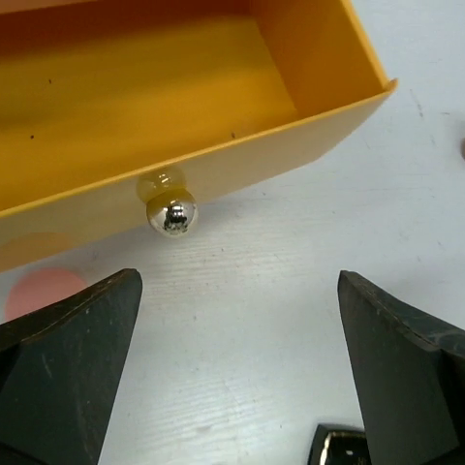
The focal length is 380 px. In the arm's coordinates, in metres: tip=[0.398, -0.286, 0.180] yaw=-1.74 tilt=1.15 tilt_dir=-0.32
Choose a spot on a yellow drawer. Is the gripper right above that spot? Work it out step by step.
Yellow drawer: at (142, 107)
Going straight down, the gripper lands at: (183, 305)
Error right in the picture ≈ -0.041 m
Error up in the picture ≈ 0.102 m
Picture right, in the arm's axes = (cos(yaw), sin(yaw)) = (cos(-1.74), sin(-1.74)) = (-0.168, -0.986)
Picture up, in the arm's axes = (-sin(yaw), cos(yaw)) = (0.986, -0.168)
Move = error right * picture right + error up * picture up = -0.041 * (-0.168, -0.986) + 0.102 * (0.986, -0.168) = (0.107, 0.023) m
New position = tip + move = (0.398, -0.286) + (0.107, 0.023) = (0.505, -0.263) m
Distance to move = sqrt(0.107^2 + 0.023^2) = 0.109 m
Lined up (within 0.02 m)? 0.109 >= 0.02, so no
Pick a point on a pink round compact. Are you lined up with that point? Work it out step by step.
Pink round compact: at (41, 290)
Going straight down, the gripper lands at: (183, 305)
Error right in the picture ≈ -0.099 m
Error up in the picture ≈ 0.006 m
Picture right, in the arm's axes = (cos(yaw), sin(yaw)) = (cos(-1.74), sin(-1.74)) = (-0.168, -0.986)
Picture up, in the arm's axes = (-sin(yaw), cos(yaw)) = (0.986, -0.168)
Move = error right * picture right + error up * picture up = -0.099 * (-0.168, -0.986) + 0.006 * (0.986, -0.168) = (0.023, 0.097) m
New position = tip + move = (0.398, -0.286) + (0.023, 0.097) = (0.421, -0.189) m
Distance to move = sqrt(0.023^2 + 0.097^2) = 0.100 m
Lined up (within 0.02 m)? 0.100 >= 0.02, so no
